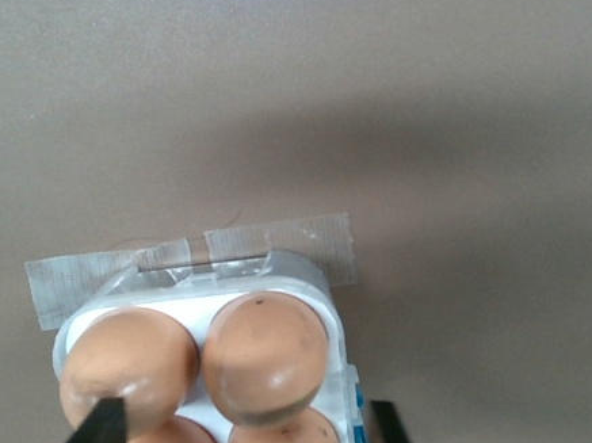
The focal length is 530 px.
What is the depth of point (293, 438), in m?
0.182
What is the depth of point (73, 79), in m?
0.188
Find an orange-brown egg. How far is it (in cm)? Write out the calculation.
Location: (136, 354)
Endpoints: (66, 360), (195, 381)
Size in the image = √((195 − 66)² + (381 − 360)²) = 131 px
True size ≈ 4.3 cm
Depth = focal length × true size ÷ size in the image = 530 × 4.3 ÷ 131 = 17.4 cm
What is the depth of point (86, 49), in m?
0.185
